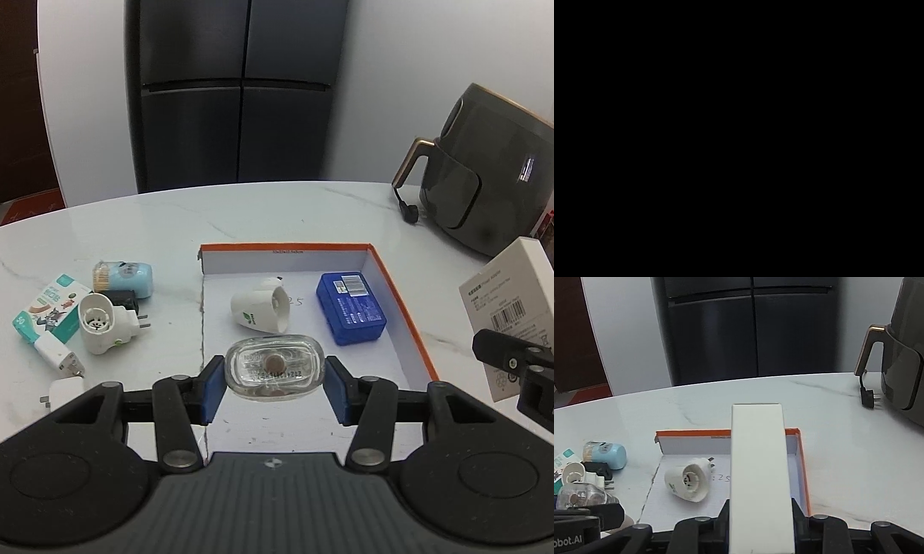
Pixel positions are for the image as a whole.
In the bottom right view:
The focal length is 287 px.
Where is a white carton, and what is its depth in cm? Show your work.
Position in the image: (759, 475)
Opposite edges: (729, 490), (790, 489)
Apparent span = √((790 - 729)² + (490 - 489)²) = 61 px
Real span ≈ 2.2 cm
Depth = focal length · real span / apparent span = 287 · 2.2 / 61 = 10.4 cm
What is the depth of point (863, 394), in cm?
55.6
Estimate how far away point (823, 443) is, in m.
0.477
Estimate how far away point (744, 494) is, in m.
0.104
